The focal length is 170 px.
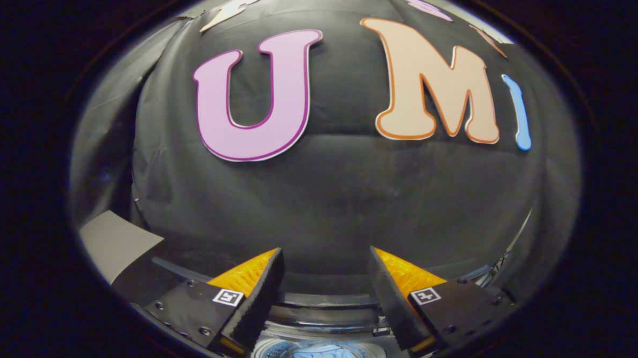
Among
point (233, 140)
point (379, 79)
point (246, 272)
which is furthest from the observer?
point (233, 140)

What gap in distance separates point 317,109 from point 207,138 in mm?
218

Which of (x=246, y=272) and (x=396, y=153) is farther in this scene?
(x=396, y=153)

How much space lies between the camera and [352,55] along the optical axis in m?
0.221

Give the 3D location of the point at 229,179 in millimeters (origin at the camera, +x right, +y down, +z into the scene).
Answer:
(-170, 0, 302)

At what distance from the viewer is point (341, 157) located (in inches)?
10.69

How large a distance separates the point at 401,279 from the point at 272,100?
0.307m

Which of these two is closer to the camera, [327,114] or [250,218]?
[327,114]

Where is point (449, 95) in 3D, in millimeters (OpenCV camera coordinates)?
(234, -182, 217)

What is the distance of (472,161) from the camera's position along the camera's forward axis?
0.823 feet

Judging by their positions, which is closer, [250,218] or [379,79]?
[379,79]

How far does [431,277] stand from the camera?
75 millimetres

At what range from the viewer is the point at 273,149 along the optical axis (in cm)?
27.7

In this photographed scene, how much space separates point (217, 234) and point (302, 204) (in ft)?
0.734

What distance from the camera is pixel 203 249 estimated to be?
0.343 meters

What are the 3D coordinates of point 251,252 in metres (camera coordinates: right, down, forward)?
(-0.150, 0.181, 0.330)

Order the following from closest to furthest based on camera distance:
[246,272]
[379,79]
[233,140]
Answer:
1. [246,272]
2. [379,79]
3. [233,140]

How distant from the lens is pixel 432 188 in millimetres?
273

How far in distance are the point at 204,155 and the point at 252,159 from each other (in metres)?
0.118

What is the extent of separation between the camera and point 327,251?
0.314 meters

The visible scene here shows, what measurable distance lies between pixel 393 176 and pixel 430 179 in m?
0.078

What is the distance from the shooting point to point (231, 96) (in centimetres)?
26.6

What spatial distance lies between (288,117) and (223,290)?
0.267m
